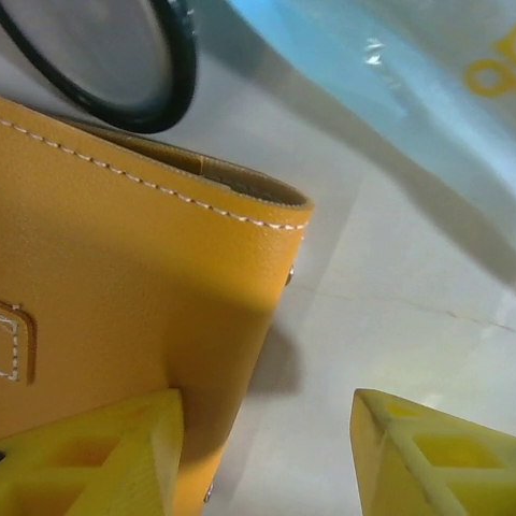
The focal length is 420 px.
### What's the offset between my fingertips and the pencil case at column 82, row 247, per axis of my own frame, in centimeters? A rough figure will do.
4 centimetres to the left, 4 centimetres up and 0 centimetres forward in the gripper frame.

